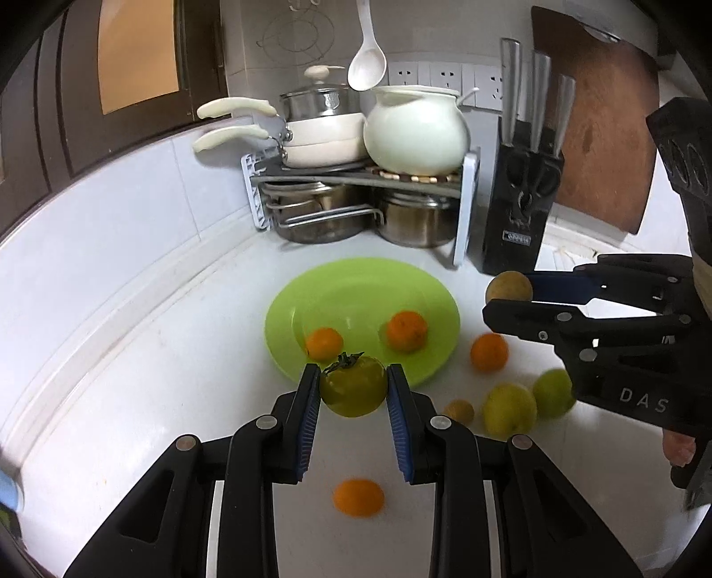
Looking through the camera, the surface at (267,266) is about 436 mm away.
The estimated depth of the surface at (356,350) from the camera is 284 mm.
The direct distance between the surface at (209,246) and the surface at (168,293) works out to 116 mm.
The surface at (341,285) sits 369 mm from the camera.
